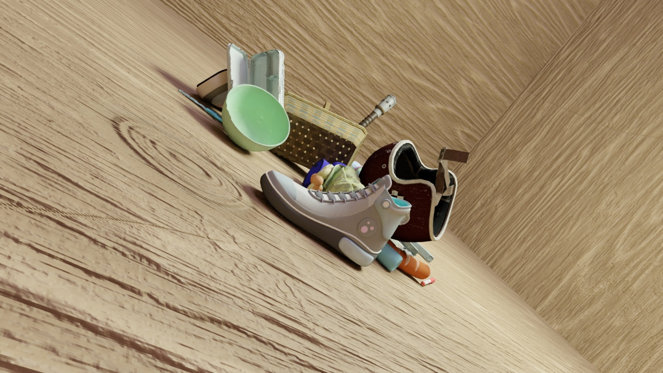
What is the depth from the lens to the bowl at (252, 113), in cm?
100.4
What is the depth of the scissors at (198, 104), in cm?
105.4
